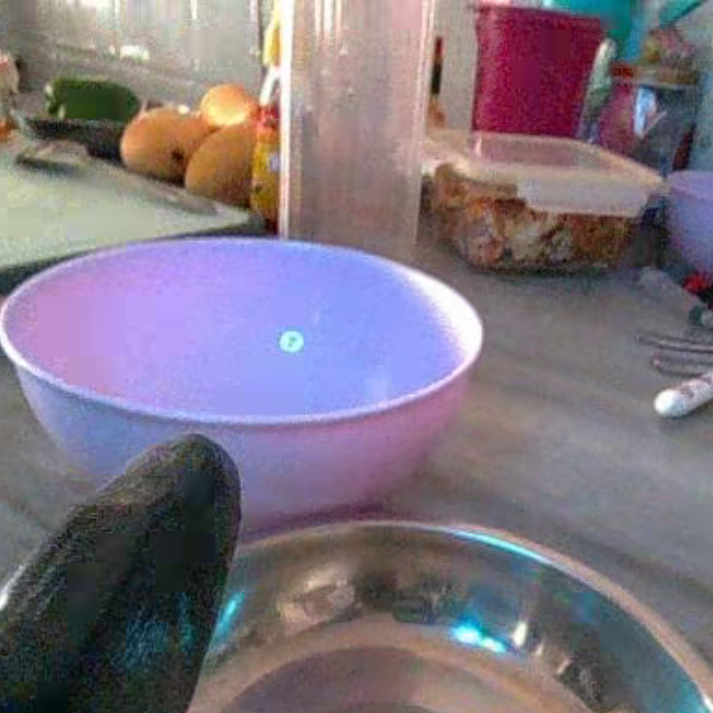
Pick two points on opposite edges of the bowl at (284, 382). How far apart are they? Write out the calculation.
Actual size: about 13.4 cm
Endpoints: (15, 293), (440, 434)
Apparent size = sqrt((440 - 15)^2 + (434 - 293)^2) = 448 px
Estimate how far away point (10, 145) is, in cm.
56.7
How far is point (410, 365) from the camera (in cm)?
25.7
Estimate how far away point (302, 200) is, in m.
0.400
